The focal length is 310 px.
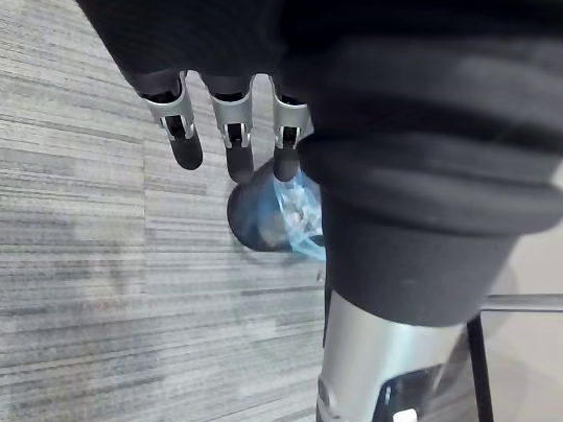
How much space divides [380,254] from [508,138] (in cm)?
3.1

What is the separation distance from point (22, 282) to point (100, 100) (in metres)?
0.305

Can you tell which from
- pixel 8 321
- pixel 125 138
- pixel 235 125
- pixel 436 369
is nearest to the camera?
pixel 436 369

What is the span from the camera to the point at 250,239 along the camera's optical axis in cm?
65.4

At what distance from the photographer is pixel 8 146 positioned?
1.566ft

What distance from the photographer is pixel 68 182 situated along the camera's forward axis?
51.1cm

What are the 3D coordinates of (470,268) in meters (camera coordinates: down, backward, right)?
(0.012, -0.065, 0.040)

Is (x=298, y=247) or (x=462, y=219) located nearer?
(x=462, y=219)

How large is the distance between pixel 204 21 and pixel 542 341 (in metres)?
1.283

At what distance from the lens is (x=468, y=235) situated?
61 mm

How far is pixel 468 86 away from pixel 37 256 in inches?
22.78

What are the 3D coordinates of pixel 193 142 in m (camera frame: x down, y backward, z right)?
(-0.034, -0.163, -0.044)

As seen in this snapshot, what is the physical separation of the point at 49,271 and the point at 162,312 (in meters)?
0.177

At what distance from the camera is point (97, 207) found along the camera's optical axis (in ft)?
1.731

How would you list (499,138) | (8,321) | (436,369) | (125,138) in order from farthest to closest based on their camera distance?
(125,138), (8,321), (436,369), (499,138)

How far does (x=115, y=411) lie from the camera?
19.65 inches

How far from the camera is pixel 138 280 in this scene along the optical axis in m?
0.544

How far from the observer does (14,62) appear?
19.54 inches

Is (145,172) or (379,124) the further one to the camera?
(145,172)

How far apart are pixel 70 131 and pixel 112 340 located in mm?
336

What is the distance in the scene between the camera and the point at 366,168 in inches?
2.42

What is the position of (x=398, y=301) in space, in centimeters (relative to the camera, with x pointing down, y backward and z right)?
(2.0, -6.9, 2.6)
